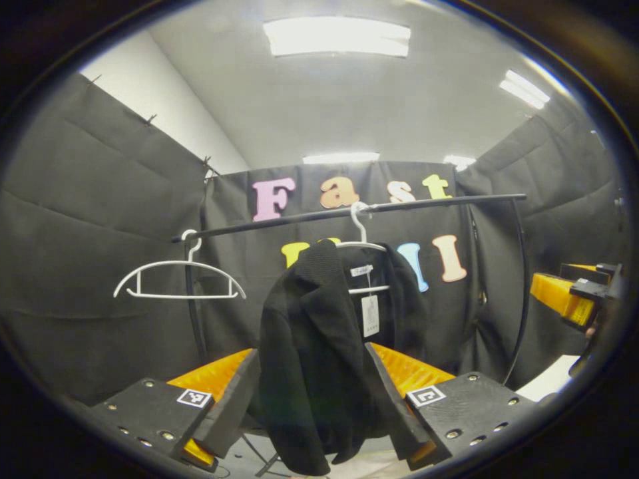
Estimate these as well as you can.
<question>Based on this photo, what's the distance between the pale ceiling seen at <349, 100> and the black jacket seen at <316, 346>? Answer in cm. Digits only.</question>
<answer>275.0</answer>
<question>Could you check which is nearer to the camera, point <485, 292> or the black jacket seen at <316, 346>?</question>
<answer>black jacket seen at <316, 346></answer>
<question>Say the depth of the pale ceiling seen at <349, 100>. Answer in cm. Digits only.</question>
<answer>203.1</answer>
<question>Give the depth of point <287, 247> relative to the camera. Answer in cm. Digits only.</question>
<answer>117.9</answer>
